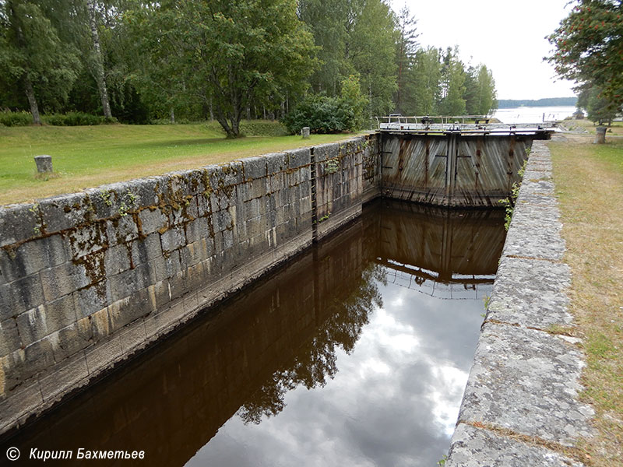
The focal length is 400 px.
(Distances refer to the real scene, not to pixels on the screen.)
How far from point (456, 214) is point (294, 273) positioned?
8.80m

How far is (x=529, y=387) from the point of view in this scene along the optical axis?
203cm

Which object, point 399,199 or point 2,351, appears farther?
point 399,199

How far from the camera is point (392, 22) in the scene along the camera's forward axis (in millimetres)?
39812

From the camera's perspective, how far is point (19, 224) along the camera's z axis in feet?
15.8

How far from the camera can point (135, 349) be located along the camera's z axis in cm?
654

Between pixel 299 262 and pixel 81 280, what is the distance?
6.32 m

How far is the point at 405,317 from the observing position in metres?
8.68

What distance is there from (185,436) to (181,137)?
18683 mm

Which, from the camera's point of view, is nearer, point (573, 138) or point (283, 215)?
point (283, 215)

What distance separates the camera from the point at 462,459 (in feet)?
5.33

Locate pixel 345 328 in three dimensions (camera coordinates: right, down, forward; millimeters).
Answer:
(706, 1973, 8273)

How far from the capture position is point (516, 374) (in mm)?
2121

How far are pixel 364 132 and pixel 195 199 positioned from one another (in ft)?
42.4

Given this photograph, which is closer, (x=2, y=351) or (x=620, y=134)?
(x=2, y=351)

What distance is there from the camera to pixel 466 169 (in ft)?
54.9

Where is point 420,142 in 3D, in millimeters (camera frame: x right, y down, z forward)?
(4706, -3964, 17188)

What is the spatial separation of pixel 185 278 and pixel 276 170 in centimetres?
390

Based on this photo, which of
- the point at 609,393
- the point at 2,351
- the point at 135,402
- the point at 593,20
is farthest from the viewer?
the point at 593,20

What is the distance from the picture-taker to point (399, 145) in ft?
58.1

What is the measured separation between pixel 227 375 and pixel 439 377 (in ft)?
11.5

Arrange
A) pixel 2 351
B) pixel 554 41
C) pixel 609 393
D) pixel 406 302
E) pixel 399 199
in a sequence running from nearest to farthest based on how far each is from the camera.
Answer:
pixel 609 393 < pixel 2 351 < pixel 406 302 < pixel 554 41 < pixel 399 199

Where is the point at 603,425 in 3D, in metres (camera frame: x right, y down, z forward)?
(1.31, 0.86, 1.78)
